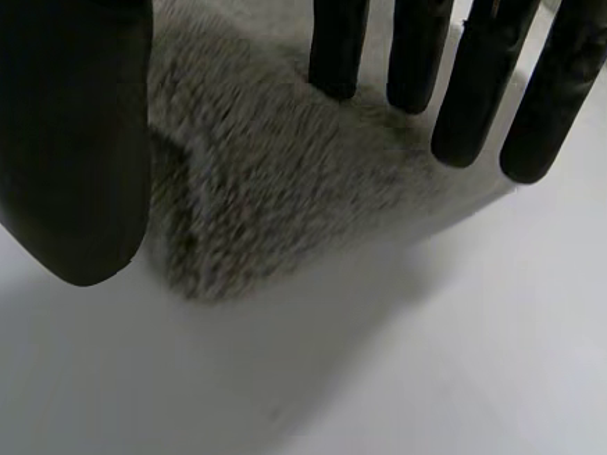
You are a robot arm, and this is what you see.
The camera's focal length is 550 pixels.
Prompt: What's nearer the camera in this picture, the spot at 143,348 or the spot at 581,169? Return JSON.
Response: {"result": "spot at 143,348"}

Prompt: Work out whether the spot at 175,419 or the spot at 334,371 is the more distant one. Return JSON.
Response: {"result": "spot at 334,371"}

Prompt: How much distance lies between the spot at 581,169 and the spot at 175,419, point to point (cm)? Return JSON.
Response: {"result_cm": 31.6}

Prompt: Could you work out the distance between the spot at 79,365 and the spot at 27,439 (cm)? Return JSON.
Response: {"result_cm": 1.8}

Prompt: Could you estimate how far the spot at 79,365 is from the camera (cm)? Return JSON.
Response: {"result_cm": 12.0}

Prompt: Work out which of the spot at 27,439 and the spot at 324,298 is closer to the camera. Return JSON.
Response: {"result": "spot at 27,439"}

